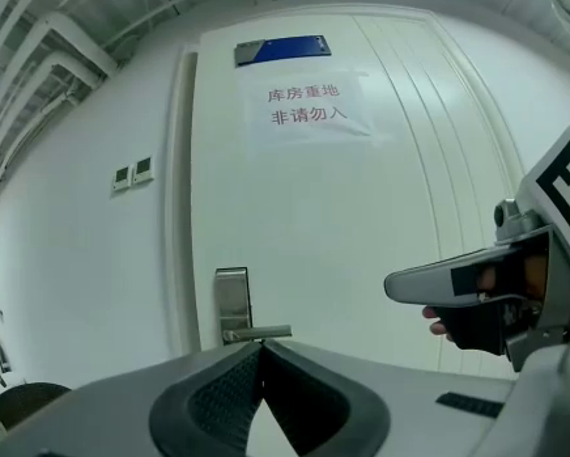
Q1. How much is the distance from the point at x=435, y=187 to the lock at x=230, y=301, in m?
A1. My estimate is 0.551 m.

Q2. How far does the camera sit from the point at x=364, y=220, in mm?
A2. 422 mm from the camera.

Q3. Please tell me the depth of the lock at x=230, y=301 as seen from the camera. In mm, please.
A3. The depth is 388 mm.

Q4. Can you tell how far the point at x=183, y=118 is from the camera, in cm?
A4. Roughly 54.9 cm from the viewpoint.

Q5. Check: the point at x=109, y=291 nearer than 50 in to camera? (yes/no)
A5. yes

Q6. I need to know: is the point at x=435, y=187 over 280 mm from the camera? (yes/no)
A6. yes

